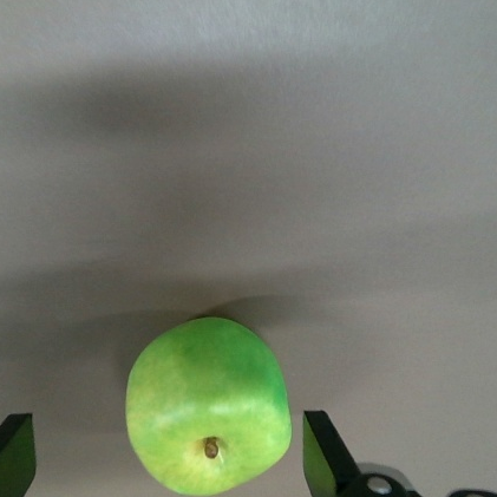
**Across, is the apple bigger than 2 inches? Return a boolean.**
True

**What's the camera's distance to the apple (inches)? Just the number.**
7.7

